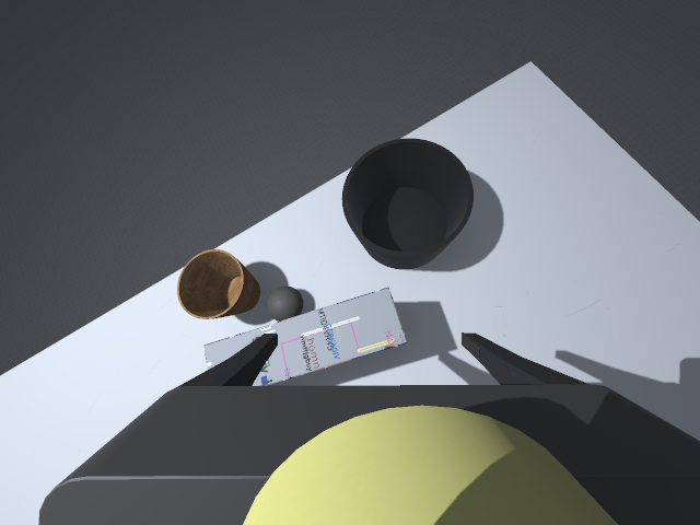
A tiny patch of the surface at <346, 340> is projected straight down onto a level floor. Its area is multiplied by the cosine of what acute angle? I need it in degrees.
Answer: 0°
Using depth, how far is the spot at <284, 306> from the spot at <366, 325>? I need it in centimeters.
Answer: 11.0 centimetres
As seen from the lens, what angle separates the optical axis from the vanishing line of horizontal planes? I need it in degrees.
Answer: 73°
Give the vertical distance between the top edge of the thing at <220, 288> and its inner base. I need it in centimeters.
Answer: 6.5 centimetres
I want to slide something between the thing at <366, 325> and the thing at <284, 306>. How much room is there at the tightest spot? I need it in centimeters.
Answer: 1.0 centimetres
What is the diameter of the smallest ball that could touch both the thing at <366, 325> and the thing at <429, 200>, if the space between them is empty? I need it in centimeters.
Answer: 3.1 centimetres
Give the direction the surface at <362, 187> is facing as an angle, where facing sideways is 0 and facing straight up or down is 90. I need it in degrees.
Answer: 5°
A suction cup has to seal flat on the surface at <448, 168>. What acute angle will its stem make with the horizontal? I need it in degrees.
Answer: 5°
